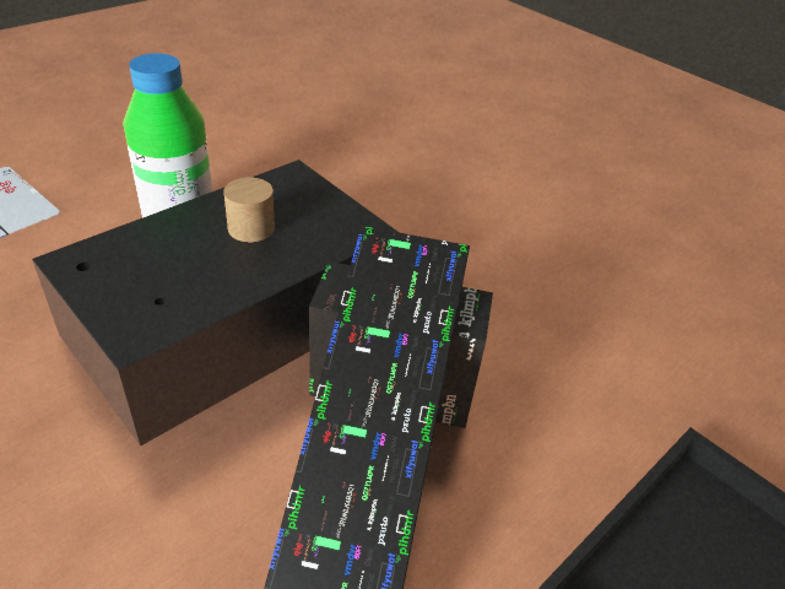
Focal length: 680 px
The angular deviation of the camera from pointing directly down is 48 deg.
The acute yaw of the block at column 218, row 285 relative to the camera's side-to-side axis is 42 deg.
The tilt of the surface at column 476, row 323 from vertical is 90 deg.
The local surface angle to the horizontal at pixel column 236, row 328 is 90 deg.
